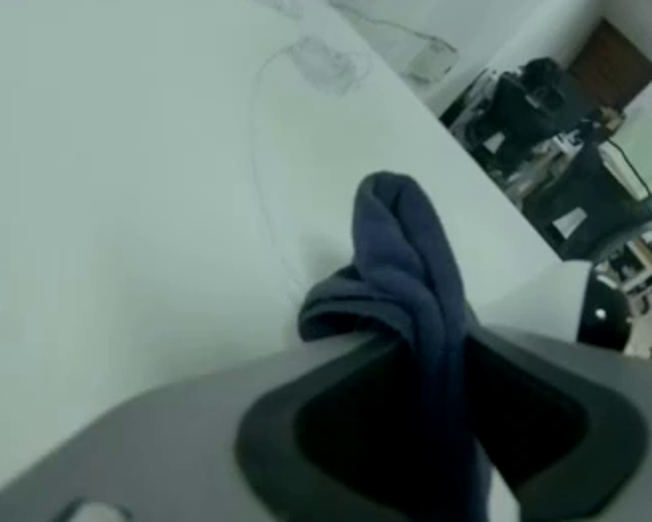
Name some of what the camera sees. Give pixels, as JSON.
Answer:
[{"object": "cloth", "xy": [409, 263]}]

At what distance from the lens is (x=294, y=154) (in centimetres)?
22.6

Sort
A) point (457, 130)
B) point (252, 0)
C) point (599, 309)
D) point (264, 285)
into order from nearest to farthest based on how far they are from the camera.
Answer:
1. point (599, 309)
2. point (264, 285)
3. point (252, 0)
4. point (457, 130)

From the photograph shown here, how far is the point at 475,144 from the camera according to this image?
169.9 centimetres

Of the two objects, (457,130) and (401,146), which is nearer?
(401,146)

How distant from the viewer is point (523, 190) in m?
1.91

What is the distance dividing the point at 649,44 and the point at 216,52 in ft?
14.99

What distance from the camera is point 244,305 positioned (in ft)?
0.51

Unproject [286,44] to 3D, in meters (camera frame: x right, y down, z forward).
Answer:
(-0.063, -0.250, 0.307)

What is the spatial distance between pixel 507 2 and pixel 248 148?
4.898ft

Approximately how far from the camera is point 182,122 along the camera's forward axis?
0.613 ft

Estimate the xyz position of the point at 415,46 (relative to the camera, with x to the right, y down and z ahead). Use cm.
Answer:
(30.5, -81.6, 91.9)

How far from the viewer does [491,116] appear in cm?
152.2

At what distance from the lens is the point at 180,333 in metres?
0.14

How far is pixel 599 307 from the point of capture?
0.11 metres

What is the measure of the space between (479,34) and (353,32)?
3.467 feet

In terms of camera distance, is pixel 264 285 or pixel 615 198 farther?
pixel 615 198

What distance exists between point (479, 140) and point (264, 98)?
6.167 ft
